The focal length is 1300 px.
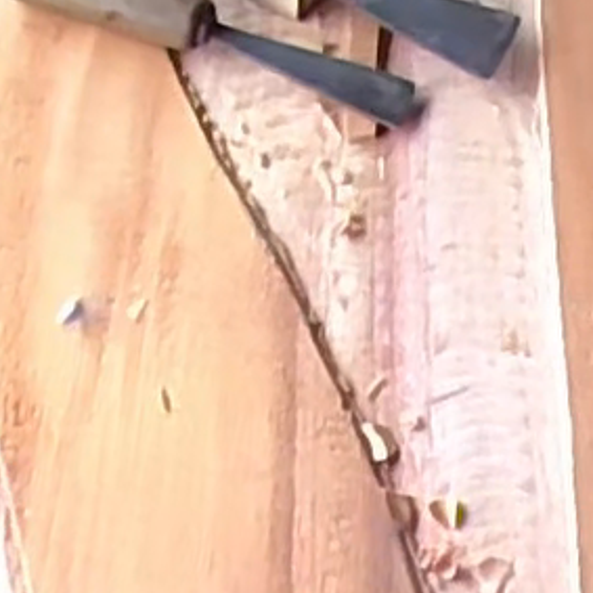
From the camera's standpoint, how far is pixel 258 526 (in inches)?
17.87

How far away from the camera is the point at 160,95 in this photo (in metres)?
0.556

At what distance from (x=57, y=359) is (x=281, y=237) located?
0.100 m

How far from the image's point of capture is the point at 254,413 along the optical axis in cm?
47.7

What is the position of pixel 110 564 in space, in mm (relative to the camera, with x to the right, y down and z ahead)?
(-64, 91, 451)

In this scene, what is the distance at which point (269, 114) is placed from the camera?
1.815ft

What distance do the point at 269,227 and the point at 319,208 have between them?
22 mm

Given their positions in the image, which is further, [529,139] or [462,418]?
[529,139]

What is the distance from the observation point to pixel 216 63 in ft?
1.848

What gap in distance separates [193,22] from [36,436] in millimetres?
192

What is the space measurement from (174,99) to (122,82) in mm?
27

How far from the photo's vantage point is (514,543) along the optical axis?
45.1 cm

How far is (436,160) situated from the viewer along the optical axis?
1.758 feet

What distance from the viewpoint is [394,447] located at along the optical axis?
47.1 centimetres

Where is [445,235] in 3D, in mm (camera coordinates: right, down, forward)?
(59, -24, 519)

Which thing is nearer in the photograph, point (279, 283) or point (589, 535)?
point (589, 535)

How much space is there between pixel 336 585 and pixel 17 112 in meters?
0.248

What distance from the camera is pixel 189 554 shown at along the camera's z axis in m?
0.451

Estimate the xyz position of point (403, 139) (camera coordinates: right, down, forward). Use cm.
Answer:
(4.5, -6.6, 54.1)

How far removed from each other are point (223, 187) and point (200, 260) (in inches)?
1.51

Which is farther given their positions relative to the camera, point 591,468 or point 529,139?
point 529,139
